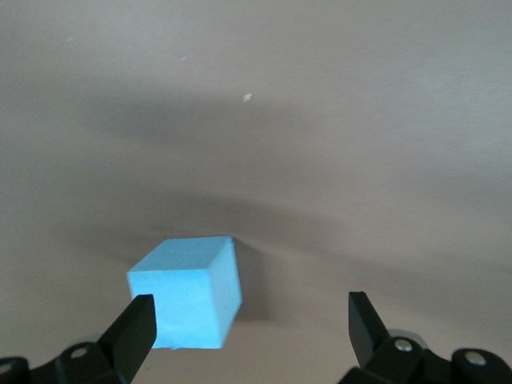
From the fingertips, the distance to the blue block comes to 2.7 in.
